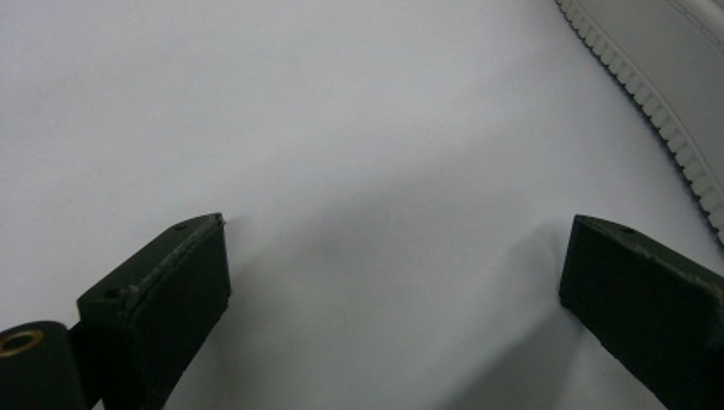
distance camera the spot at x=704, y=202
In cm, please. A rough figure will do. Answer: Maybe 11 cm.
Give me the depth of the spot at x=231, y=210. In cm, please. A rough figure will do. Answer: Roughly 10 cm from the viewpoint.
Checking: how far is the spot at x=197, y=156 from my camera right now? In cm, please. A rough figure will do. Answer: Depth: 11 cm.
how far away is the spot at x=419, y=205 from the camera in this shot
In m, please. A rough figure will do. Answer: About 0.11 m from the camera.
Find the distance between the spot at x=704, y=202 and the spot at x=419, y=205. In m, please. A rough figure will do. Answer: Around 0.08 m, point to point.
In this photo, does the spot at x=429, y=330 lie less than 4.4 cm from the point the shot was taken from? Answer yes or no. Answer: No
